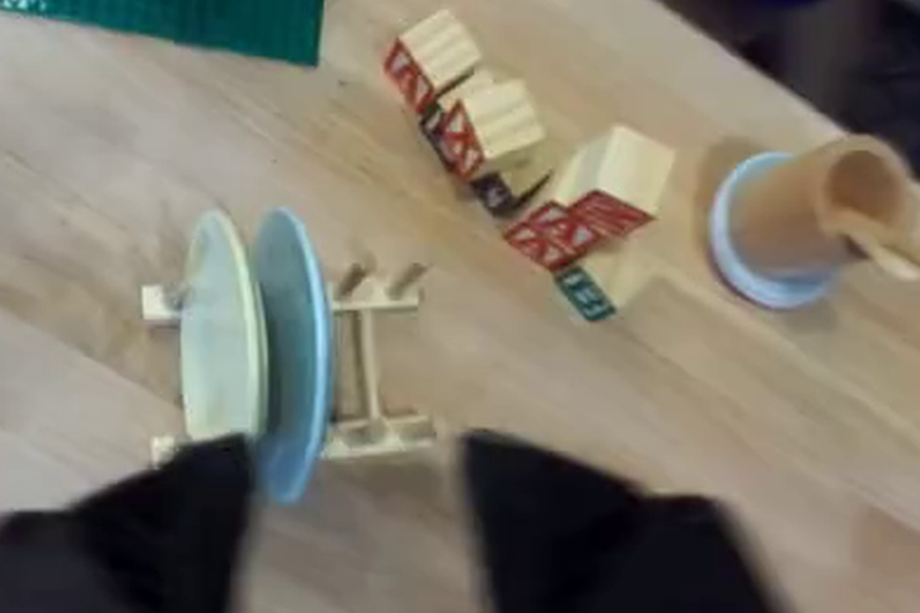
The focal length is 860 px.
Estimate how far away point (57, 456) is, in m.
0.376
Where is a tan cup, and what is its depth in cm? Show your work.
Pixel: (850, 177)
Edges: (802, 156), (843, 263)
Apparent span = √((843 - 802)² + (263 - 156)²) = 115 px
Physical span ≈ 5.3 cm
Distance from the camera = focal length · physical span / apparent span = 860 · 5.3 / 115 = 39.6 cm
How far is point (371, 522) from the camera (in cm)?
40.2
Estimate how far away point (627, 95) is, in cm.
45.2
